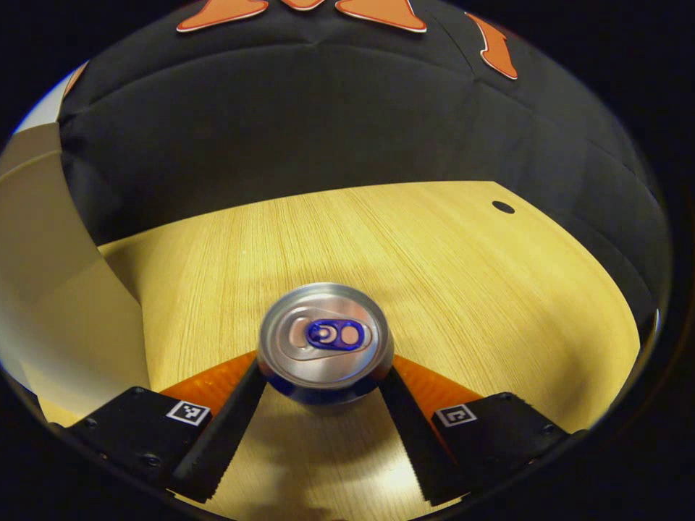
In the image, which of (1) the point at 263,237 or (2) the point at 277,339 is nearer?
(2) the point at 277,339

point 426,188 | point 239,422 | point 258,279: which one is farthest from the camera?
point 426,188

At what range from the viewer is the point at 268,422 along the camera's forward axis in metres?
0.14

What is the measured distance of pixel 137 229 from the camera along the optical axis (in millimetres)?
322

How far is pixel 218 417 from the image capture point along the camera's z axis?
0.06 m

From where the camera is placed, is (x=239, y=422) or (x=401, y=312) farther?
(x=401, y=312)

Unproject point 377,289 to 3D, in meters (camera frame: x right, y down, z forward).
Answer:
(0.035, 0.037, 0.265)

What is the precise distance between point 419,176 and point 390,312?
34.9 cm

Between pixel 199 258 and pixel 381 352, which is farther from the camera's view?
pixel 199 258

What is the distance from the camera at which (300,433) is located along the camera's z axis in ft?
0.46

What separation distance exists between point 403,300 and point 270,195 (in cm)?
30.4

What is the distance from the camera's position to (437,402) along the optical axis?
8.5cm

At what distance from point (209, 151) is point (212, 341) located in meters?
0.30

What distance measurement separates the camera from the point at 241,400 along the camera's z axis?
8.7 centimetres

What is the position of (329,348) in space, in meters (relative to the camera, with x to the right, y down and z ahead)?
(-0.007, 0.046, 0.099)

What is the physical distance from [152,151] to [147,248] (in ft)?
0.68

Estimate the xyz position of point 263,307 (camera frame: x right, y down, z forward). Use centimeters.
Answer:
(-9.4, 6.0, 24.2)

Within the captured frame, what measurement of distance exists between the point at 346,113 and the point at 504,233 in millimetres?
358

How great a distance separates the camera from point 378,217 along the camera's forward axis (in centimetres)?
37.2

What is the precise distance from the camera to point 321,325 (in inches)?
4.06

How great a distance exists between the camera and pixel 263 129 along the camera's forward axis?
274 mm

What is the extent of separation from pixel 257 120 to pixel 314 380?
353 millimetres

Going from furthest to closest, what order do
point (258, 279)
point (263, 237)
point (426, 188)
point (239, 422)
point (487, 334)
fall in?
point (426, 188)
point (263, 237)
point (258, 279)
point (487, 334)
point (239, 422)
